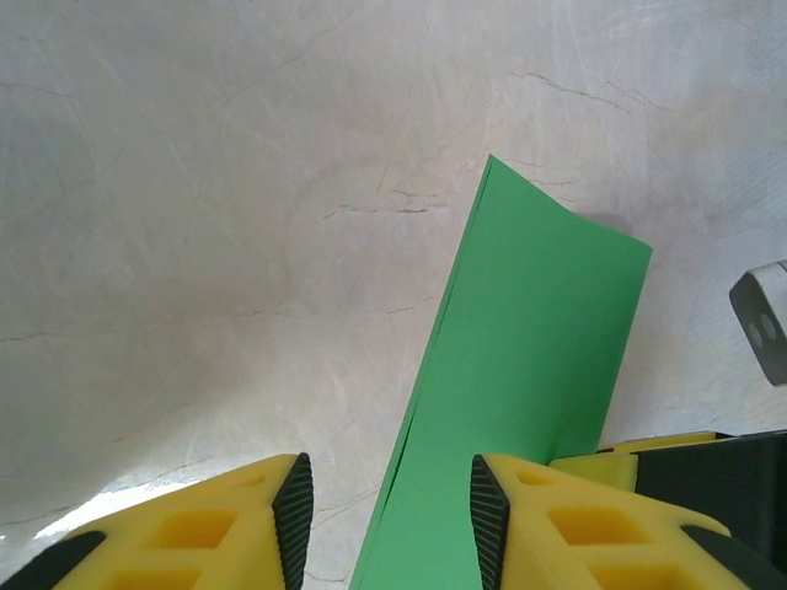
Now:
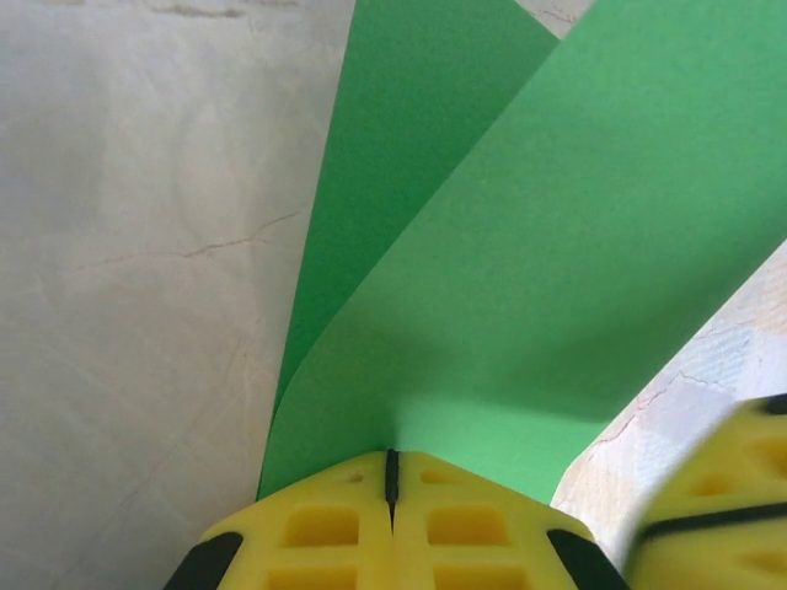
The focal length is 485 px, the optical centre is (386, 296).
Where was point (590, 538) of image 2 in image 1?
on the gripper
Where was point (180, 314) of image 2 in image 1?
[367, 339]
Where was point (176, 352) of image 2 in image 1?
[363, 355]
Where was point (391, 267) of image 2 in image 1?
[449, 328]
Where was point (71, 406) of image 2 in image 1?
[327, 371]
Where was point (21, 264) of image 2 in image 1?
[326, 313]
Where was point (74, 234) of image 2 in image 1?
[343, 303]
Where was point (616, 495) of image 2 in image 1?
hidden
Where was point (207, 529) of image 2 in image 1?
on the gripper
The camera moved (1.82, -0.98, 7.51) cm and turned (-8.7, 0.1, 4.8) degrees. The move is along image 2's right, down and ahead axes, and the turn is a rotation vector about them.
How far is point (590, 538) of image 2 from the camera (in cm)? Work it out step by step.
In image 1: it moves with the camera, so can't triangulate
Depth by eye ≈ 6.1 cm
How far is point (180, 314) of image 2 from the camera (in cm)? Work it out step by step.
In image 1: (367, 339)
Lens distortion: small
Without the rotation = (367, 339) rotated by (8.7, -0.1, -4.8) degrees = (367, 267)
Shift in x = 367 − 180 = 187 px
Pixels from centre = 367 − 386 = -19 px
Depth = (focal length × move right − pixels from centre × move ahead) ÷ shift = (485 × 1.82 − (-19) × 7.51) ÷ 187 = (882.7 − (-142.69)) ÷ 187 = 1025.39 ÷ 187 = 5.5 cm
